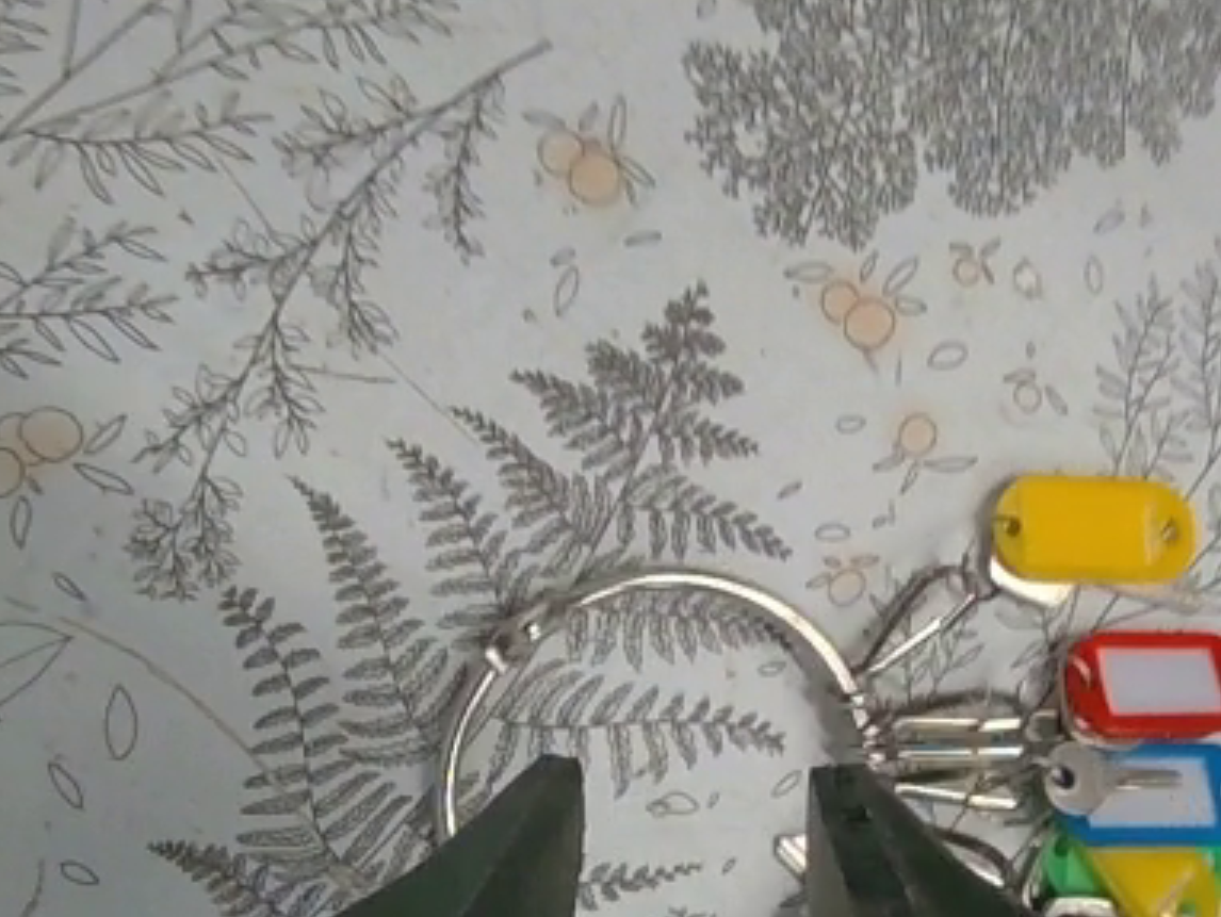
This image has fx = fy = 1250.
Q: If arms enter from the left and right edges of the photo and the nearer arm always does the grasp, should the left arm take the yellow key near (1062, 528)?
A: No
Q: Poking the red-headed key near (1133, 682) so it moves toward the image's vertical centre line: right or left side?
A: Right
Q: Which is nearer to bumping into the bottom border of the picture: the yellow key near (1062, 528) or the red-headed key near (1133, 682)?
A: The red-headed key
